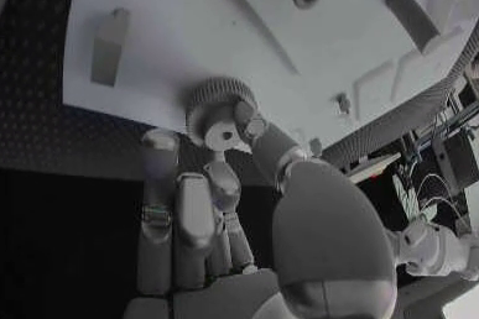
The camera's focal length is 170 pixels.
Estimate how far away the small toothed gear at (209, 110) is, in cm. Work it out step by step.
Real size ≈ 5.0 cm
Endpoints: (187, 128), (243, 84)
Apparent size = √((243 − 187)² + (128 − 84)²) = 71 px
Depth = focal length × real size / apparent size = 170 × 5.0 / 71 = 12.0 cm
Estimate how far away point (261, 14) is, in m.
0.069
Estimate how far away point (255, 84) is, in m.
0.131
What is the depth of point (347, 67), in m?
0.135
